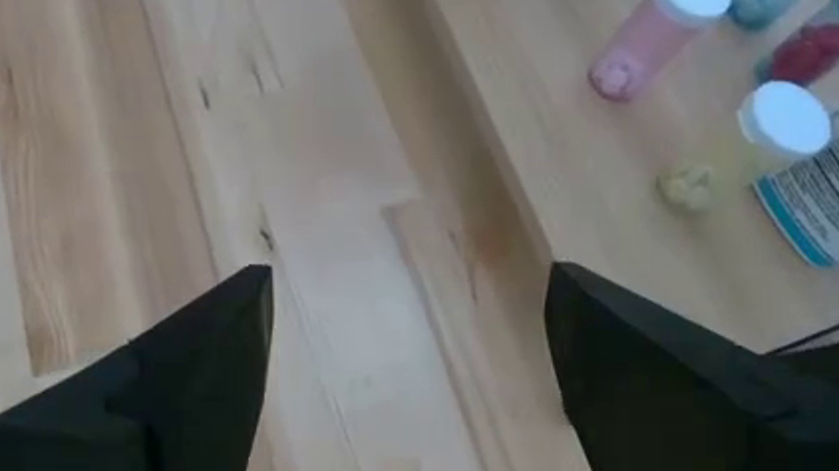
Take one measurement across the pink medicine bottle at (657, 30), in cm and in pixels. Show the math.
Actual span ≈ 2.3 cm
Endpoints: (635, 8), (679, 52)
Span in the image = √((679 − 635)² + (52 − 8)²) = 62 px
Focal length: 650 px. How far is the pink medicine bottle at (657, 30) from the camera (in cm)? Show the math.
Distance from the camera = focal length × actual span ÷ span in the image = 650 × 2.3 ÷ 62 = 24.1 cm
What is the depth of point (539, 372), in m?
0.271
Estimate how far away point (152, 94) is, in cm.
30.4
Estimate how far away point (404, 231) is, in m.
0.290
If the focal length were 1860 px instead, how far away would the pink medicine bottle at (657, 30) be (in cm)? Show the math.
Distance from the camera = focal length × actual span ÷ span in the image = 1860 × 2.3 ÷ 62 = 69.0 cm
